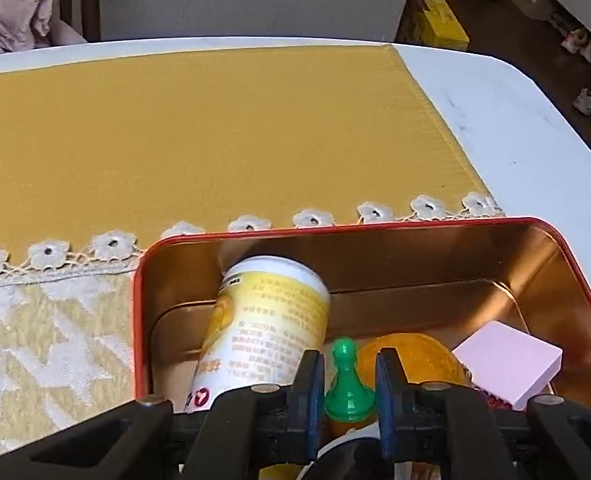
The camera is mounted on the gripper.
**Question:** Estimate how far the point at <552, 286> lies from the point at <44, 157> in the physical scene.
Options: 0.494 m | 0.287 m | 0.850 m
**Answer:** 0.287 m

**Question:** Tell me which of the point at <62, 36> and the point at <44, 157> is more distant from the lens.
Options: the point at <44, 157> | the point at <62, 36>
**Answer:** the point at <62, 36>

**Question:** How far away from the viewer does the point at <177, 451> sit?
Options: 0.090 m | 0.043 m
**Answer:** 0.090 m

**Question:** Range to the point at <552, 286>?
Options: 0.059 m | 0.219 m | 0.091 m | 0.141 m
**Answer:** 0.219 m

